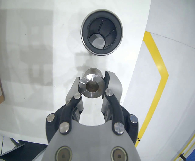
> How wide is the bearing located at (101, 52) where the fingers would close on it?
51 mm
> Can you tell how far the steel sleeve located at (92, 87) is from the camera?
100 mm
> Please compute the straight-line distance between the steel sleeve located at (92, 87) and the bearing located at (101, 52).
47 mm
> Depth of the bearing located at (101, 52) from the viewer?
91 mm
